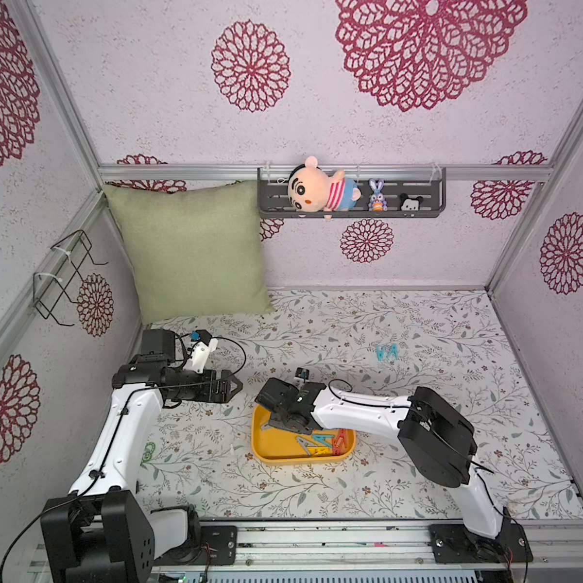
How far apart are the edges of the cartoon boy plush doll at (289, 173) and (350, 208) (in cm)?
17.0
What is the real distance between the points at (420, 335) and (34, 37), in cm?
115.5
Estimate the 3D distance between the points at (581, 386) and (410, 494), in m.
0.50
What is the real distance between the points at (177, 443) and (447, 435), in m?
0.66
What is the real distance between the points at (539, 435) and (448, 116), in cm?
81.9
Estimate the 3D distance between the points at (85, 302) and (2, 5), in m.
0.59
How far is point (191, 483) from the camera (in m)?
0.84
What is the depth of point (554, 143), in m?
0.92
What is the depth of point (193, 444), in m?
0.90
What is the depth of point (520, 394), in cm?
98.7
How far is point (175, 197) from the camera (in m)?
0.95
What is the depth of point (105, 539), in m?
0.40
